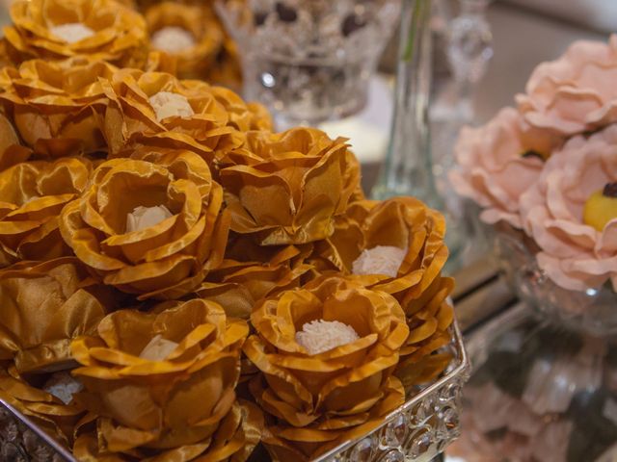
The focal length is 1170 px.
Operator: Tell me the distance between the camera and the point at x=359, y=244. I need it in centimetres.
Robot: 49.9cm
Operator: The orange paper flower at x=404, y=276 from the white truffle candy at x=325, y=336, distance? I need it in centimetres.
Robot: 4.9cm
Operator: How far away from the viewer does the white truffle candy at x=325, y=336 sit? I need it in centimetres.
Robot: 43.3cm
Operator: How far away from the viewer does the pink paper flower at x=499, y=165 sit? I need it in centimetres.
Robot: 60.8cm
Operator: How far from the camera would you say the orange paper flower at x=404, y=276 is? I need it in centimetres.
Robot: 46.4cm
